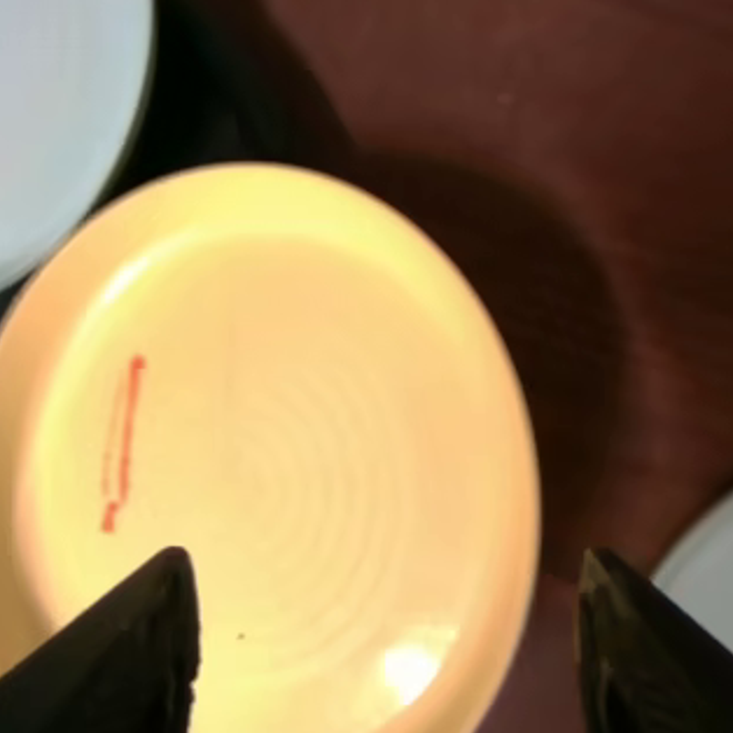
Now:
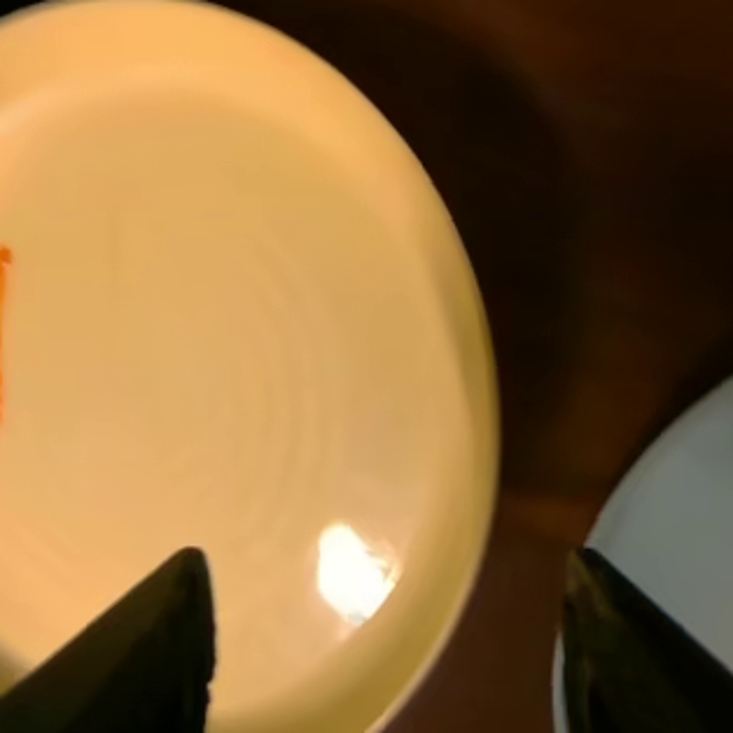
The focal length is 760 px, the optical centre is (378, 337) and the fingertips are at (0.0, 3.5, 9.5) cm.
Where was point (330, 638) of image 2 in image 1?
[393, 704]
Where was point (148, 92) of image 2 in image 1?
[261, 236]
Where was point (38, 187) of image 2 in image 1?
[170, 306]
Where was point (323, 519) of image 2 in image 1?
[385, 592]
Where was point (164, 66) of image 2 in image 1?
[274, 217]
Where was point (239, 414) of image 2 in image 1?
[320, 501]
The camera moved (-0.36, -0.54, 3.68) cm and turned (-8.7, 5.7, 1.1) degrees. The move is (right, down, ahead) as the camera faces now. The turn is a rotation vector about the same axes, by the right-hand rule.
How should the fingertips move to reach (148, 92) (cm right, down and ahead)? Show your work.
In image 1: (261, 236)
Lens distortion: small
Without the rotation = (261, 236) rotated by (8.7, -5.7, -1.1) degrees = (174, 115)
Parallax in x = 174 - 148 = 26 px
Pixels from centre = 174 - 378 = -204 px
Depth = (focal length * move right - pixels from centre * move ahead) / parallax = (760 * (-0.36) - (-204) * 3.68) / 26 = (-273.6 - (-750.72)) / 26 = 477.12 / 26 = 18.4 cm
Right of the camera = (x - centre x) * depth / focal length = (148 - 378) * 18.4 / 760 = -5.6 cm
Down from the camera = (y - centre y) * depth / focal length = (92 - 337) * 18.4 / 760 = -5.9 cm
Offset = (right, down, depth) - fingertips = (-5.6, -5.9, 18.4) - (0.0, 3.5, 9.5) = (-5.6, -9.4, 8.9) cm
Between the fingers? no
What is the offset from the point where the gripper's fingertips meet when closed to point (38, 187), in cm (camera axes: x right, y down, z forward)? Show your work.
In image 1: (170, 306)
Lens distortion: small
Without the rotation = (170, 306) rotated by (8.7, -5.7, -1.1) degrees = (80, 191)
Parallax in x = 80 - 38 = 42 px
Pixels from centre = 80 - 378 = -298 px
Depth = (focal length * move right - pixels from centre * move ahead) / parallax = (760 * (-0.36) - (-298) * 3.68) / 42 = (-273.6 - (-1096.64)) / 42 = 823.04 / 42 = 19.6 cm
Right of the camera = (x - centre x) * depth / focal length = (38 - 378) * 19.6 / 760 = -8.8 cm
Down from the camera = (y - centre y) * depth / focal length = (187 - 337) * 19.6 / 760 = -3.9 cm
Offset = (right, down, depth) - fingertips = (-8.8, -3.9, 19.6) - (0.0, 3.5, 9.5) = (-8.8, -7.4, 10.1) cm
Between the fingers? no
